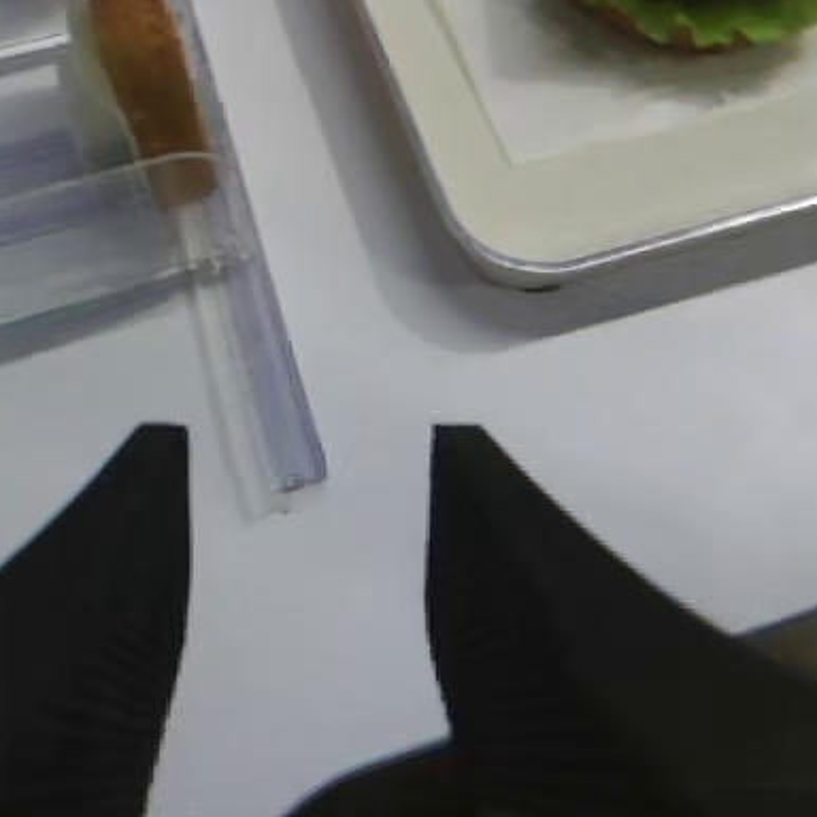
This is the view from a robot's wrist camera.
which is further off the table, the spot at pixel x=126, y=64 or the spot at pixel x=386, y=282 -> spot at pixel x=126, y=64
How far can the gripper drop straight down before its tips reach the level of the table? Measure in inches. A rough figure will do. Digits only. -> 6
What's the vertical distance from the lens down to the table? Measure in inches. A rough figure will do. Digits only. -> 11
